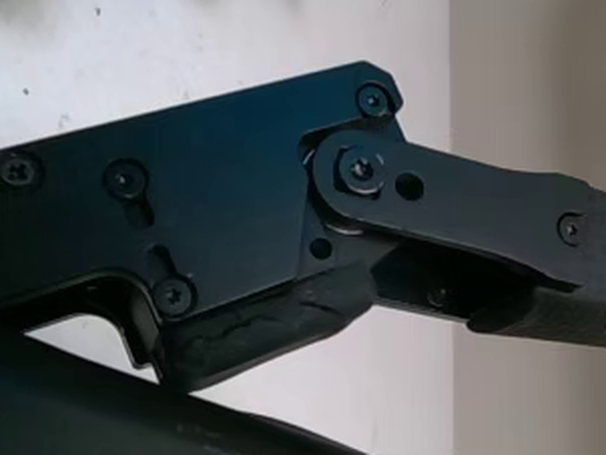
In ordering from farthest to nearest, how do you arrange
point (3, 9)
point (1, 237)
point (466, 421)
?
point (466, 421), point (3, 9), point (1, 237)

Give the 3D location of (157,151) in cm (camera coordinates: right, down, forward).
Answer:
(-1.5, -0.8, 8.4)

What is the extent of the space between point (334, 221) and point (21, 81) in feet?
0.681

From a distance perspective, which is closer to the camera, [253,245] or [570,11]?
[253,245]

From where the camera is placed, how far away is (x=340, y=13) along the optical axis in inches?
23.42

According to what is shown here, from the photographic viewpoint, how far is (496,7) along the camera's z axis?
926 millimetres

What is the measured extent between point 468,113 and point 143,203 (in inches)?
32.51

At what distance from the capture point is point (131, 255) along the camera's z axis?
0.080 metres

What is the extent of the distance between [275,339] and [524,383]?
59.3 cm

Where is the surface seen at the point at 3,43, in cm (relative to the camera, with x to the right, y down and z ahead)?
(-9.2, -5.7, 26.4)

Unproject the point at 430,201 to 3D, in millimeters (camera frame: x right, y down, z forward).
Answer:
(15, -3, 90)

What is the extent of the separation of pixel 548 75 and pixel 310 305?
83.0 cm

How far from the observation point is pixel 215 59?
0.402 meters

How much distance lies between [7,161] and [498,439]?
605 mm

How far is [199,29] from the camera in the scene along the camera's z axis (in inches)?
15.33

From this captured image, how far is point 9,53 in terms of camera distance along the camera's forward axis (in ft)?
0.869

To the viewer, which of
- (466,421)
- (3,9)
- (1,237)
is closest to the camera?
(1,237)

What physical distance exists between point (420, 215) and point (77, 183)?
36 millimetres

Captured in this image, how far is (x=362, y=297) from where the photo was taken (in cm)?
8.9

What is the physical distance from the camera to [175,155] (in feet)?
0.277

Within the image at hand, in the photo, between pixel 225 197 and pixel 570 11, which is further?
pixel 570 11

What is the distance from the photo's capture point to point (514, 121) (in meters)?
0.844

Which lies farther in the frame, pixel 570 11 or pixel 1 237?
pixel 570 11
